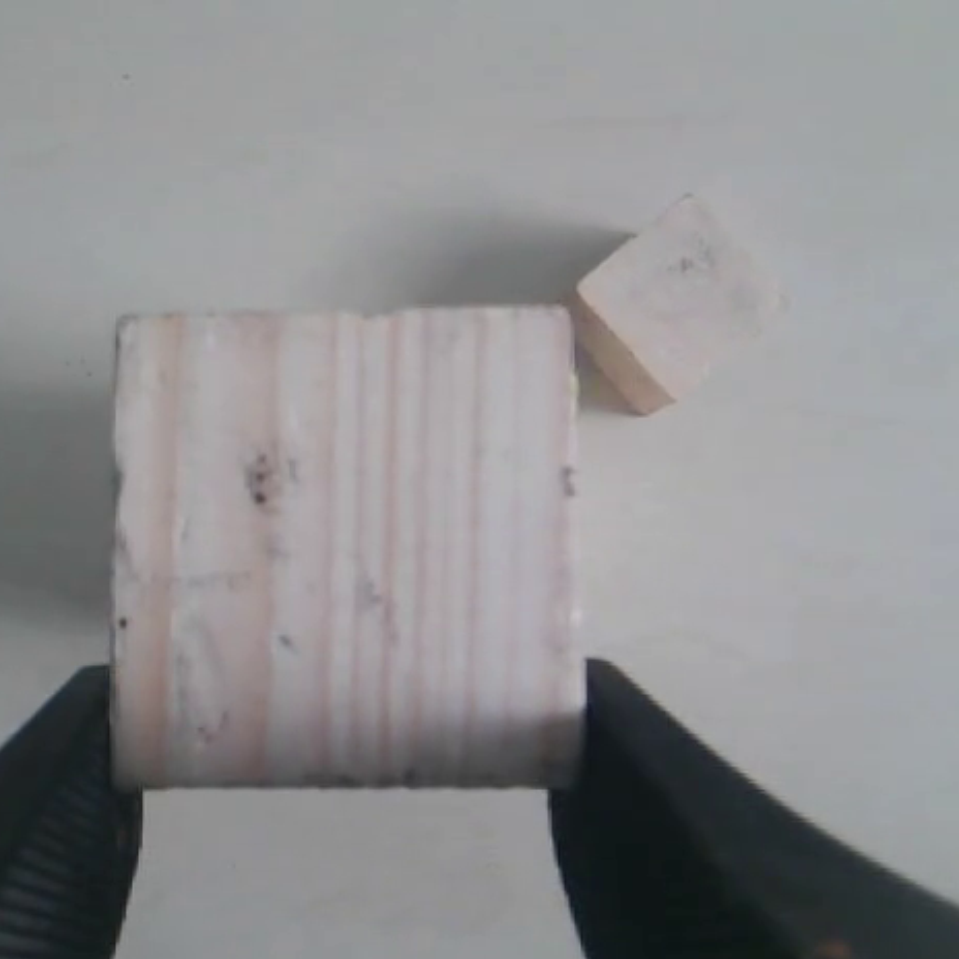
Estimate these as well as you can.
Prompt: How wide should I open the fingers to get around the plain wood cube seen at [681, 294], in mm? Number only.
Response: 47

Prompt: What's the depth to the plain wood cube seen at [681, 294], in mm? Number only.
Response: 257

